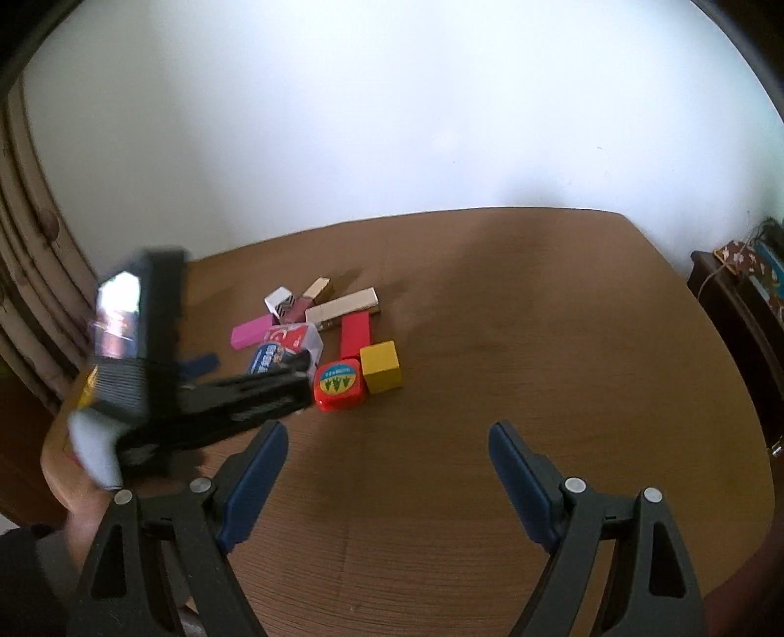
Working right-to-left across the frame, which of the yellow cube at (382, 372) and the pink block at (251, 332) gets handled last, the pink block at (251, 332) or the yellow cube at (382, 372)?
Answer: The pink block.
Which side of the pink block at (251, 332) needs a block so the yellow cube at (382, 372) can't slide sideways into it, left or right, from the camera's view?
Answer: Right.
